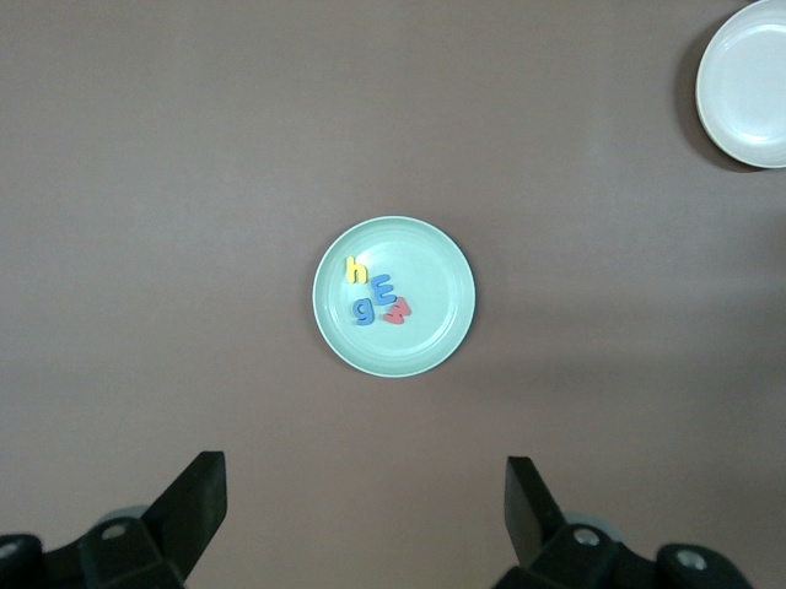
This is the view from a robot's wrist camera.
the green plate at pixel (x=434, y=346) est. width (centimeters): 20
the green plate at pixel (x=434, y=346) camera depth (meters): 0.60
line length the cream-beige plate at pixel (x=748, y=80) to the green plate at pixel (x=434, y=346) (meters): 0.51
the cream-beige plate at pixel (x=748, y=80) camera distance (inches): 23
